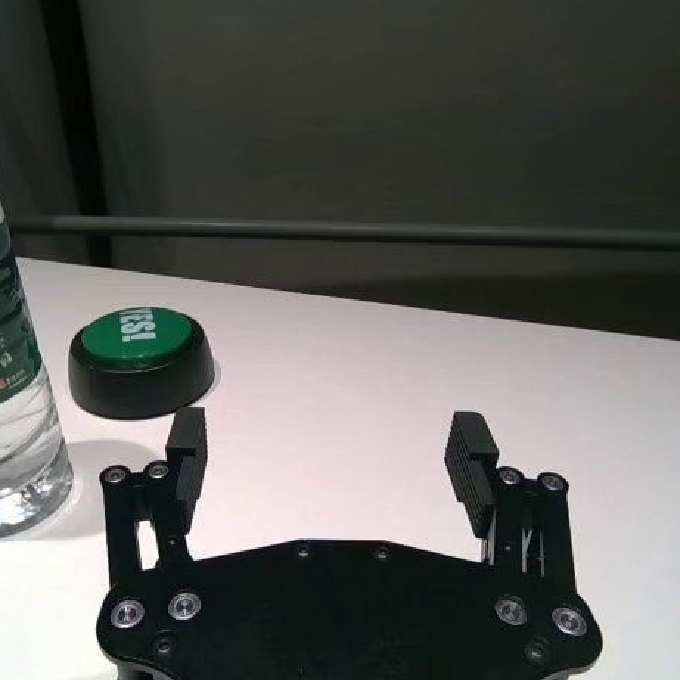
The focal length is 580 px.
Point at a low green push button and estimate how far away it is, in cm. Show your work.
Position in the image: (140, 359)
Opposite edges: (70, 362), (213, 362)
Span in the image = 213 - 70 = 143 px
Actual span ≈ 8.2 cm
Distance from the camera = focal length * actual span / span in the image = 580 * 8.2 / 143 = 33.3 cm
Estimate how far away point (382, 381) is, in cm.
36.6
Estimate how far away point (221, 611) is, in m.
0.102
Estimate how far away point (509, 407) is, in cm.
34.0
